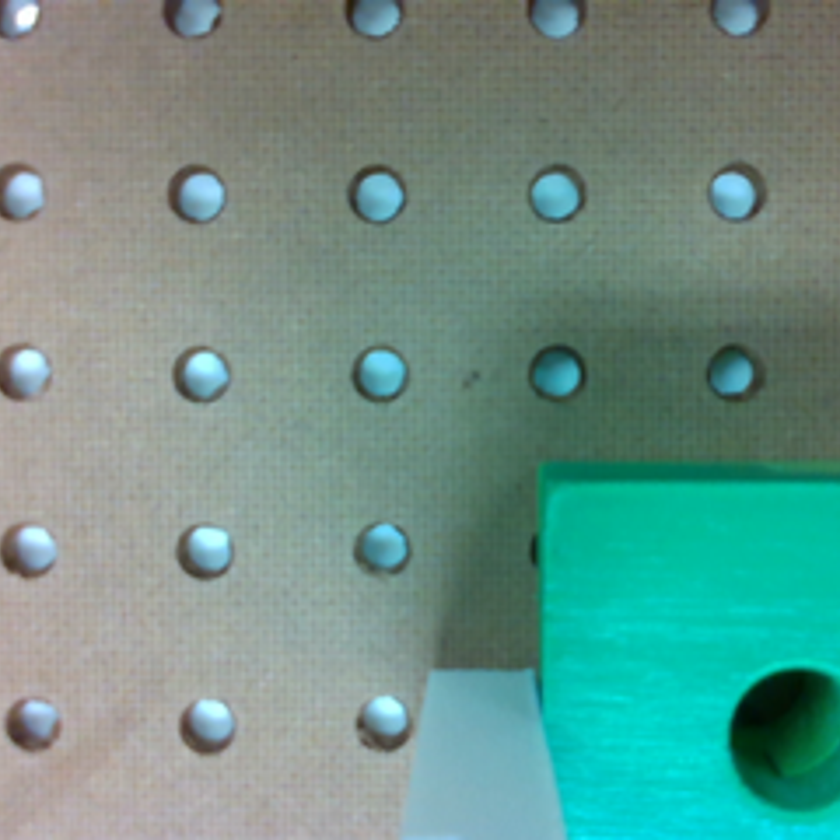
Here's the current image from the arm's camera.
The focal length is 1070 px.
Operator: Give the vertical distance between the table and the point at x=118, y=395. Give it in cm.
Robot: 0.0 centimetres
